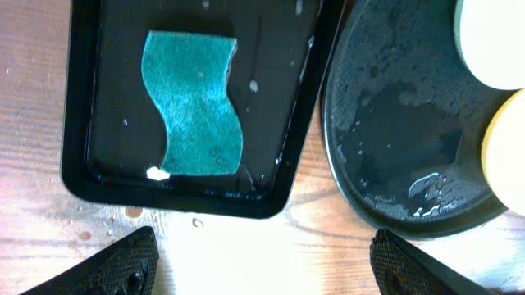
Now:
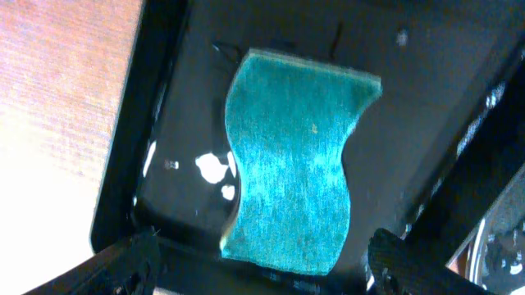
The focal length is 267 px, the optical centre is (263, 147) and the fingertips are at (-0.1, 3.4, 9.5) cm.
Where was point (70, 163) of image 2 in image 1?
[30, 138]
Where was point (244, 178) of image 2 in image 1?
[165, 116]
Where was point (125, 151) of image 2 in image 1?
[75, 116]
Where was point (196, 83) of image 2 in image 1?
[118, 58]
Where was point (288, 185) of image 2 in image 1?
[193, 114]
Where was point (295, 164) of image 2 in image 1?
[194, 99]
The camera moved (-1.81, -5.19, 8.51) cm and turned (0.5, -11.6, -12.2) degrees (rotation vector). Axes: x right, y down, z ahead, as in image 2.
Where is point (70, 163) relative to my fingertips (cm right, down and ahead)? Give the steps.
Match in image 1: (30, 138)
Lens distortion: small
Without the rotation = (30, 138) rotated by (-0.5, 11.6, 12.2) degrees = (117, 104)
Parallax in y = 104 - 163 = -59 px
Pixels from centre = 104 - 147 = -43 px
Depth = (focal length * move down - pixels from centre * move ahead) / parallax = (267 * (-5.19) - (-43) * 8.51) / (-59) = (-1385.73 - (-365.93)) / (-59) = -1019.8 / (-59) = 17.3 cm
Right of the camera ~ -12.7 cm
Down from the camera ~ 1.1 cm
Offset = (right, down, depth) - fingertips = (-12.7, 1.1, 17.3) - (-0.1, 3.4, 9.5) = (-12.6, -2.3, 7.8) cm
Between the fingers? no
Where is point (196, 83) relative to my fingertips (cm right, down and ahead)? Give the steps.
Match in image 1: (118, 58)
Lens distortion: small
Without the rotation = (118, 58) rotated by (-0.5, 11.6, 12.2) degrees = (201, 46)
Parallax in y = 46 - 83 = -37 px
Pixels from centre = 46 - 147 = -101 px
Depth = (focal length * move down - pixels from centre * move ahead) / parallax = (267 * (-5.19) - (-101) * 8.51) / (-37) = (-1385.73 - (-859.51)) / (-37) = -526.22 / (-37) = 14.2 cm
Right of the camera = (x - centre x) * depth / focal length = (196 - 263) * 14.2 / 267 = -3.6 cm
Down from the camera = (y - centre y) * depth / focal length = (83 - 147) * 14.2 / 267 = -3.4 cm
Offset = (right, down, depth) - fingertips = (-3.6, -3.4, 14.2) - (-0.1, 3.4, 9.5) = (-3.5, -6.8, 4.7) cm
Between the fingers? no
